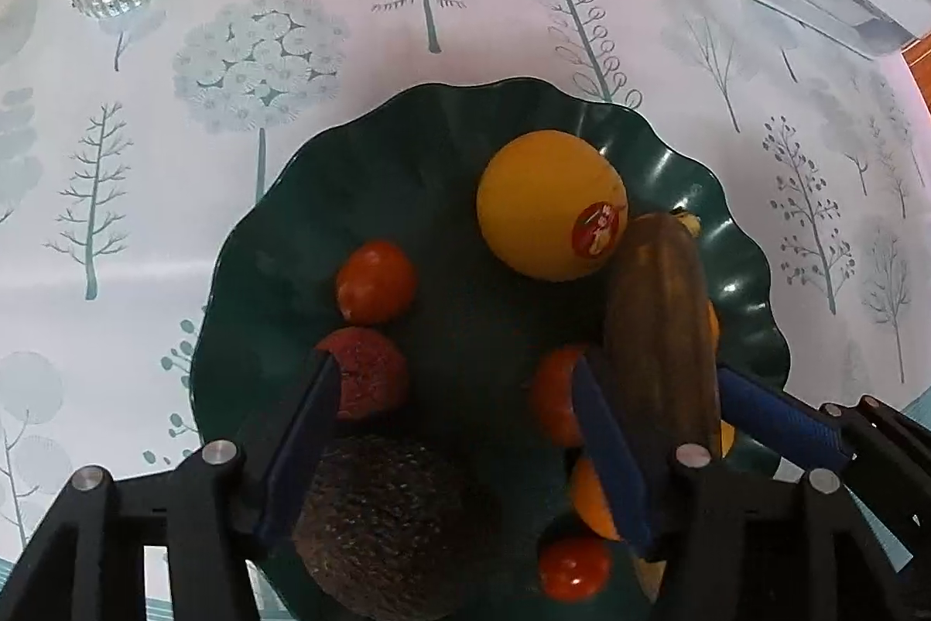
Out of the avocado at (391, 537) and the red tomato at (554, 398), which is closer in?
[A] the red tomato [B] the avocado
[B] the avocado
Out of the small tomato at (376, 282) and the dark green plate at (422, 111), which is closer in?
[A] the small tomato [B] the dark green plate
[A] the small tomato
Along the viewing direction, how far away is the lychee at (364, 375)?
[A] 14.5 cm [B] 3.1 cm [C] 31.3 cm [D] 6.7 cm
[A] 14.5 cm
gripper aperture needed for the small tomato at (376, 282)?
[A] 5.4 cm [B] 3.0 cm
[B] 3.0 cm
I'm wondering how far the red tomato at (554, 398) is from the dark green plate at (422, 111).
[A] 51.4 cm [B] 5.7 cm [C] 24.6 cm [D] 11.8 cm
[D] 11.8 cm
